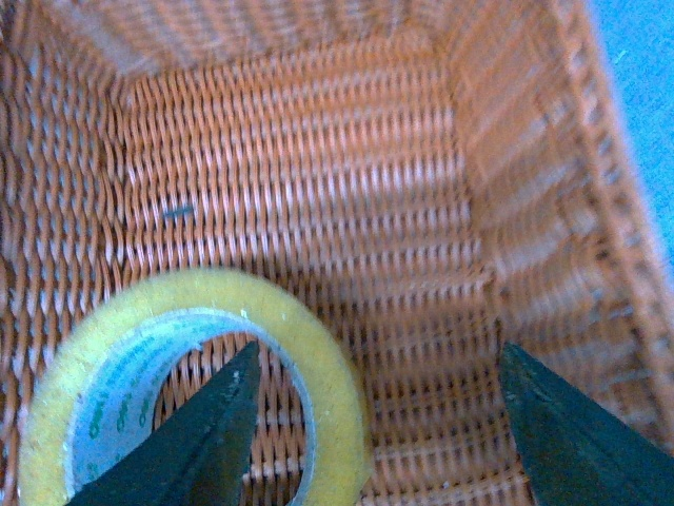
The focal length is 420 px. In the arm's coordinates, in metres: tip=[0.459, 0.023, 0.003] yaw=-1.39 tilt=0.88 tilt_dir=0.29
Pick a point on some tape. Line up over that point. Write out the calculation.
Tape: pixel (316, 380)
Spot straight below the gripper: (379, 377)
Gap right in the picture ≈ -0.017 m
Gap up in the picture ≈ -0.005 m
Picture right, in the arm's axes = (cos(yaw), sin(yaw)) = (cos(-1.39), sin(-1.39)) = (0.180, -0.984)
Picture up, in the arm's axes = (-sin(yaw), cos(yaw)) = (0.984, 0.180)
Move = gap right × picture right + gap up × picture up = -0.017 × (0.180, -0.984) + (-0.005) × (0.984, 0.180) = (-0.008, 0.016) m
Goal = tip + move = (0.459, 0.023) + (-0.008, 0.016) = (0.451, 0.039) m
Distance to move = √((-0.008)² + 0.016²) = 0.018 m
Lined up before the move (within 0.02 m)? 0.018 < 0.02, so yes
